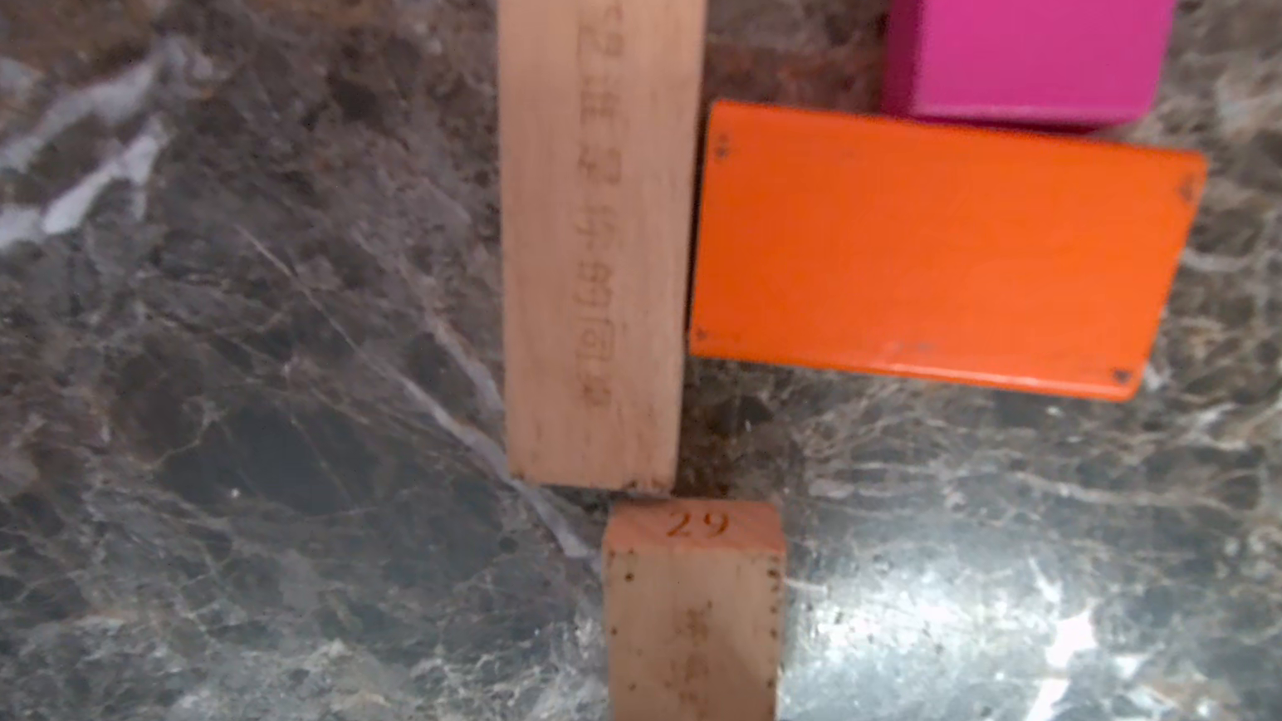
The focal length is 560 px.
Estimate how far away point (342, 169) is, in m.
0.085
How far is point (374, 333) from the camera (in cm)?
9.1
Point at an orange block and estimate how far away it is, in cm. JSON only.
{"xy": [903, 247], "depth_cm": 7.0}
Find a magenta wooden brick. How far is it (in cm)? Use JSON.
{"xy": [1025, 39], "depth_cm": 6.4}
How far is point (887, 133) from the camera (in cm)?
6.7
